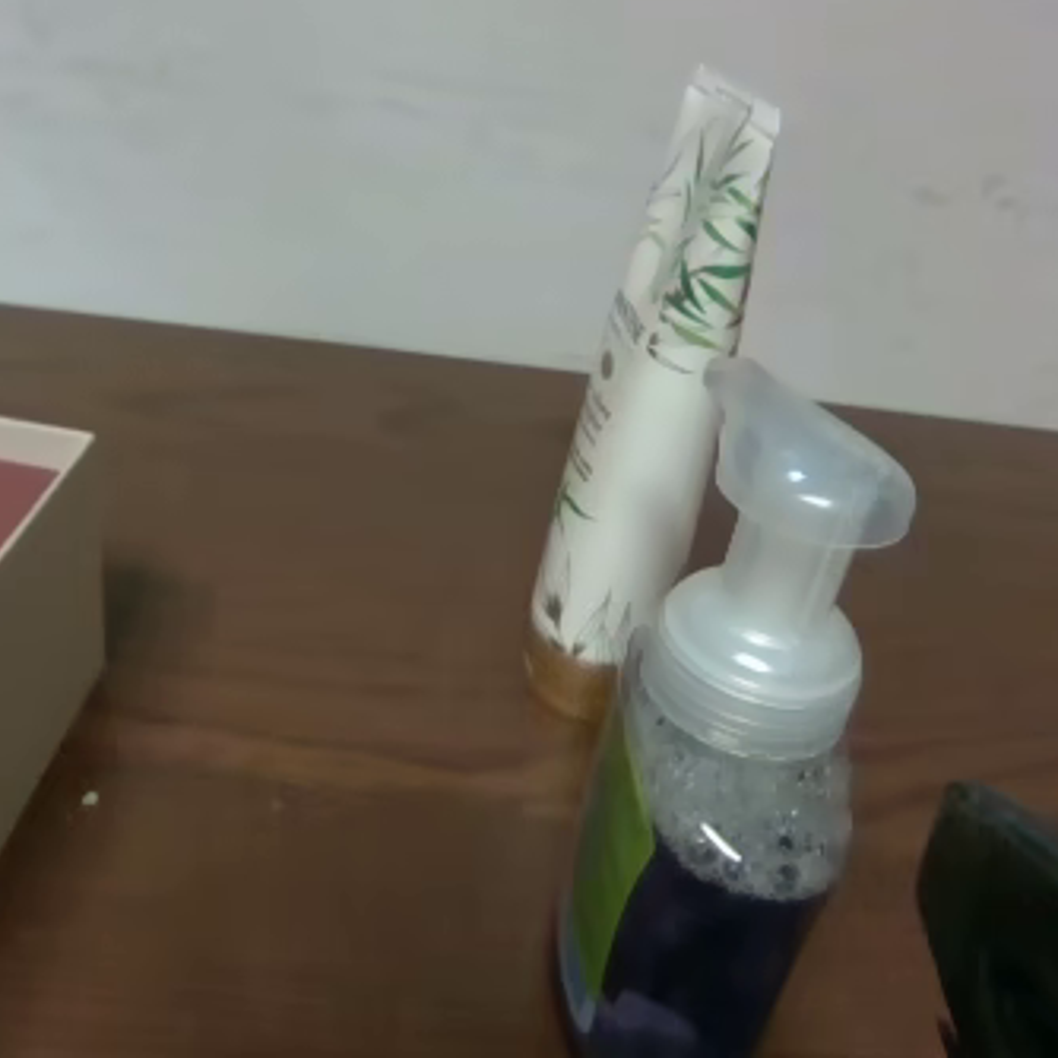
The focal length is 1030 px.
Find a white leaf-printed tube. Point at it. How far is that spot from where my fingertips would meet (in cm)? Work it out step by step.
Where the fingertips would meet: pixel (409, 860), depth ≈ 9.5 cm
White leaf-printed tube: pixel (622, 524), depth ≈ 31.8 cm
Forward = object depth - fingertip depth = 31.8 - 9.5 = 22.3 cm
Right of the fingertips ≈ 6.5 cm
Down from the fingertips ≈ -2.2 cm
Total distance = √(forward² + right² + down²) = √(22.3² + 6.5² + (-2.2)²) = 23.3 cm
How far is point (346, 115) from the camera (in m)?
0.540
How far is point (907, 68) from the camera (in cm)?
51.8
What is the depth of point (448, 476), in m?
0.491
